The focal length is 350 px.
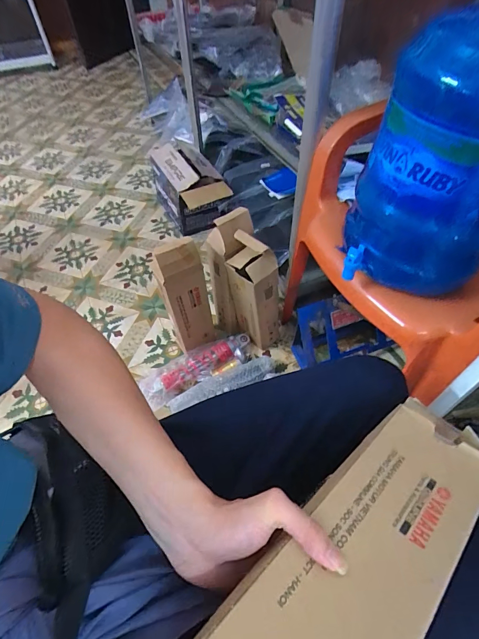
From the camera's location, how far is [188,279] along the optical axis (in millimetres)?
796

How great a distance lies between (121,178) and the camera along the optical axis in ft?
4.714

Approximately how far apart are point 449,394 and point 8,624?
0.588 metres

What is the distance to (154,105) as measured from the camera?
4.663 feet

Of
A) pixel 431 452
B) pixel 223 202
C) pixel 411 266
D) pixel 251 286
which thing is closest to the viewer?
pixel 431 452

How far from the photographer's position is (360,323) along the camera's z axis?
3.369 ft

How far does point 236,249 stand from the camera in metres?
0.807

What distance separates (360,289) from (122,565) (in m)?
0.556

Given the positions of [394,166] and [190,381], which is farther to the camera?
[190,381]

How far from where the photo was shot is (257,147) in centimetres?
123.0

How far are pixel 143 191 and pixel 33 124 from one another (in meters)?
0.655

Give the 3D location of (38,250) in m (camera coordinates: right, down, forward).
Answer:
(-0.756, -0.259, 1.308)

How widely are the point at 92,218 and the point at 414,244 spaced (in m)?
1.184

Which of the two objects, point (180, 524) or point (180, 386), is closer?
point (180, 524)

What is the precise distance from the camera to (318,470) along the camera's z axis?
40.0 cm

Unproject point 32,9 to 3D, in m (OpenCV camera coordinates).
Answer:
(-0.908, -1.359, 1.527)

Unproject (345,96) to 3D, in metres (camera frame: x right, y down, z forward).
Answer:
(0.256, -0.538, 0.840)

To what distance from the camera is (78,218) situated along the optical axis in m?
1.342

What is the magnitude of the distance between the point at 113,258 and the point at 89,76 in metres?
1.015

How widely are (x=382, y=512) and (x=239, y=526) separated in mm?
128

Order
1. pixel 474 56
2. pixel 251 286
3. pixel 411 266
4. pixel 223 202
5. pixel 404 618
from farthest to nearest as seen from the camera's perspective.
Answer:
1. pixel 223 202
2. pixel 251 286
3. pixel 411 266
4. pixel 474 56
5. pixel 404 618

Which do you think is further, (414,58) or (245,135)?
(245,135)

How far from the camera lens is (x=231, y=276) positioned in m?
0.832
